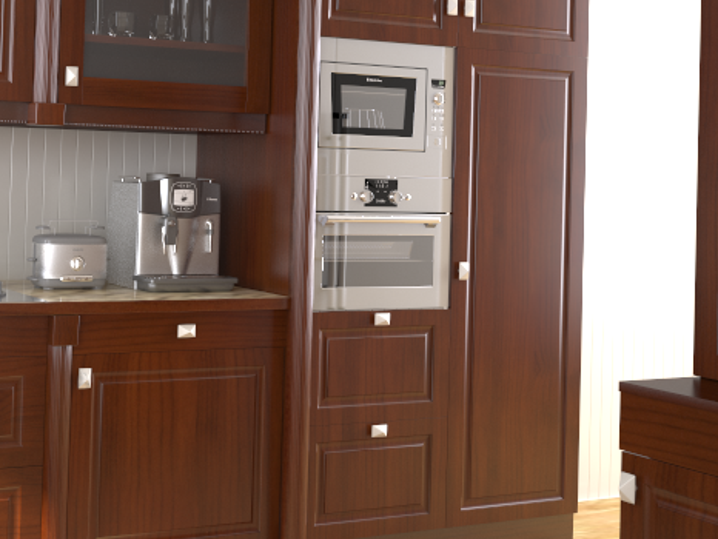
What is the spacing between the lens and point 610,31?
5.09 metres

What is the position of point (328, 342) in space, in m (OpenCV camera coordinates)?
(-0.09, 0.20, 3.83)

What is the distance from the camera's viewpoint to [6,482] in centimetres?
334

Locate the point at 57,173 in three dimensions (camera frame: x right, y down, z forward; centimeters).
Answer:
(-89, -28, 395)

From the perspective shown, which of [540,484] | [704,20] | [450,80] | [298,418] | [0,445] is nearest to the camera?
[704,20]

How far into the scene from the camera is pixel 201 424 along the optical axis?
3.63 metres

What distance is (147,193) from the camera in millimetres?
3722

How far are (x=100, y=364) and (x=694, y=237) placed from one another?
2759 mm

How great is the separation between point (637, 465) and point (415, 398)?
5.02ft

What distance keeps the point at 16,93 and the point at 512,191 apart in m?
1.54

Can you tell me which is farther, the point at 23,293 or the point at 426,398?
the point at 426,398

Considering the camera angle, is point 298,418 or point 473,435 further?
point 473,435

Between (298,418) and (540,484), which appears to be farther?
(540,484)

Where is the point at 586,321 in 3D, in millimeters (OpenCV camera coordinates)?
(817, 180, 5123)

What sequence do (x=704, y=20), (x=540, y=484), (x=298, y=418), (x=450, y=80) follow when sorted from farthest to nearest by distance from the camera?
(x=540, y=484) → (x=450, y=80) → (x=298, y=418) → (x=704, y=20)

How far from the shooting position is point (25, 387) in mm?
3345

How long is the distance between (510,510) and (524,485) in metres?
0.09

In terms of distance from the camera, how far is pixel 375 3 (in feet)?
12.6

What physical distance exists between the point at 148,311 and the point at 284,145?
0.62m

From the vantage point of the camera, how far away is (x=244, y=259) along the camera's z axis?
394 centimetres

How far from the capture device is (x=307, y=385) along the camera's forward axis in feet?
12.2

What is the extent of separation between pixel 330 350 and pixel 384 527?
0.54 m

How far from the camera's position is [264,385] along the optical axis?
3726 mm
